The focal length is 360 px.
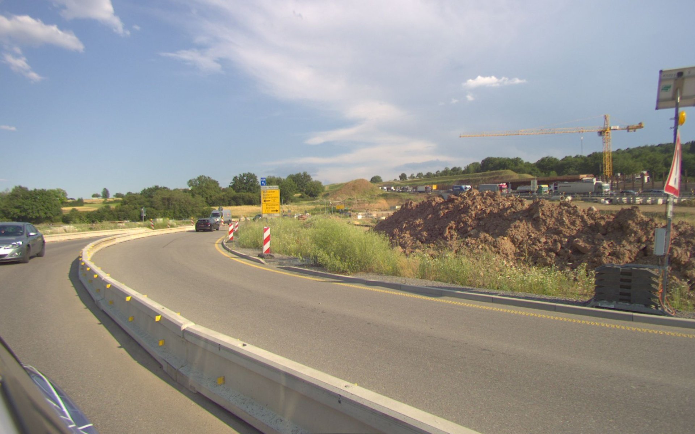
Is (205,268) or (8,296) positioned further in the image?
(205,268)

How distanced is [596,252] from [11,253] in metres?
19.3

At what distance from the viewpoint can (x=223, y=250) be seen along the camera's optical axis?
63.1ft

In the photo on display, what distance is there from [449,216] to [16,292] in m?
17.0

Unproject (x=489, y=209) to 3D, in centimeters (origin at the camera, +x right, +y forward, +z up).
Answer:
(636, 1564, 25)

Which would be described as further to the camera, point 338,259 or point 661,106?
point 338,259

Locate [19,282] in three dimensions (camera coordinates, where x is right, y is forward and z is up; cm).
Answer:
(-815, 912, -163)

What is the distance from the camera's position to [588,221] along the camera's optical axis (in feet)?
38.9

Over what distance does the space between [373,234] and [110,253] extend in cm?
1374

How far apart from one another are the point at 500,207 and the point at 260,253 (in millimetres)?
10715

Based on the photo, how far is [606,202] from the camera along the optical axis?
259 feet

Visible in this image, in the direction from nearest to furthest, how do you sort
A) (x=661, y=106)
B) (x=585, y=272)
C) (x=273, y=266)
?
(x=661, y=106) → (x=585, y=272) → (x=273, y=266)

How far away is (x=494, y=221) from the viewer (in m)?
14.7

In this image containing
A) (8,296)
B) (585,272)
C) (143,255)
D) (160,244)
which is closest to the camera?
(8,296)

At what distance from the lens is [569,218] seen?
12212 millimetres

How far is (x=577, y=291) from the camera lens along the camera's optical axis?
28.4 feet

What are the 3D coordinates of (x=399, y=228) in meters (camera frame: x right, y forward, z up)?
(3.42, 21.49, -0.72)

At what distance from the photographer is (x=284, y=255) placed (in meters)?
14.7

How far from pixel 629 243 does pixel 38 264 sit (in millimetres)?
19046

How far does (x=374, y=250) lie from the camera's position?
32.5ft

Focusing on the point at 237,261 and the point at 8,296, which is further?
the point at 237,261

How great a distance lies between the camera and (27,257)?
13693mm

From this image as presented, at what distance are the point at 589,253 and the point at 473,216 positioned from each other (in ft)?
18.8
